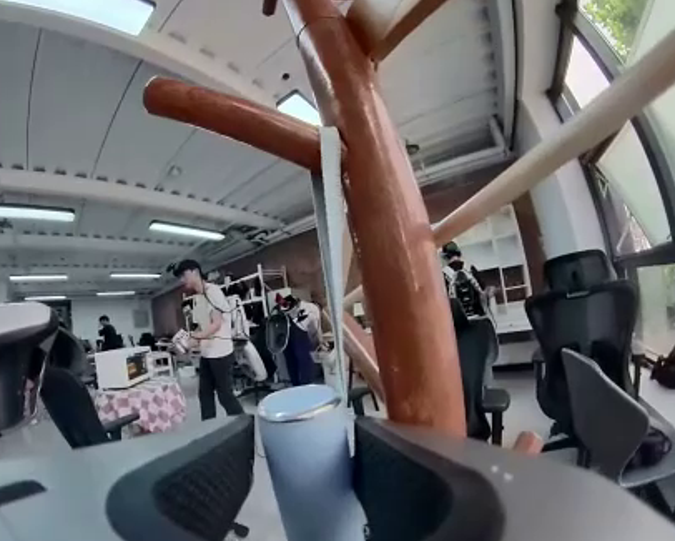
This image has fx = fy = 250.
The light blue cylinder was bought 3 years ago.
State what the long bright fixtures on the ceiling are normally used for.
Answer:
They are used to light up the room.
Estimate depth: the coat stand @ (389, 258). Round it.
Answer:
It's about 9 centimetres away.
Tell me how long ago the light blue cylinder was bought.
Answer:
3 years ago
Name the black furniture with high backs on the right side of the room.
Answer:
Office chairs
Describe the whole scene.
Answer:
A gripper holds a light blue cylinder with a grey strap that is looped over a peg on a brown wooden post. Behind it is a busy indoor workspace with several people, black office chairs, shelves and a table with a checked cloth. Bright ceiling lights run overhead and large windows are on the right.
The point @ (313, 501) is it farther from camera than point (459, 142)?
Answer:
nope
